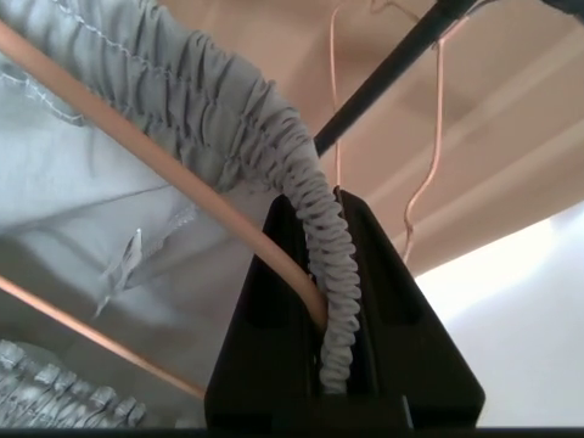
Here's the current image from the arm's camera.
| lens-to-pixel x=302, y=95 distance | 76.7 cm |
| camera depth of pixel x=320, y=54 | 69.6 cm |
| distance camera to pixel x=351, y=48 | 68.9 cm |
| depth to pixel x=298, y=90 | 75.7 cm |
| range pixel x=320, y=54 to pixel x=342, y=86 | 8.8 cm |
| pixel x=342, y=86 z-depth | 76.1 cm |
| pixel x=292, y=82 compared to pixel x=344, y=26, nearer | pixel x=344, y=26 |
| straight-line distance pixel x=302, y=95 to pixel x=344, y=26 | 16.0 cm |
